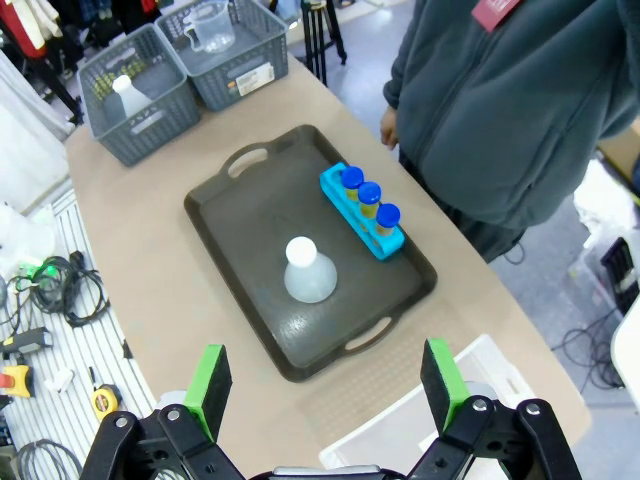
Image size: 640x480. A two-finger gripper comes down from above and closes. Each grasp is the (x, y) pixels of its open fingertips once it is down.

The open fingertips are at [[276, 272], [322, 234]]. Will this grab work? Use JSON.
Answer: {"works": true}

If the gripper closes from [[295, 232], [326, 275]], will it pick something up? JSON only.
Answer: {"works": true}

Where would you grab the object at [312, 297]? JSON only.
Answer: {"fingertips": [[278, 273], [321, 235]]}

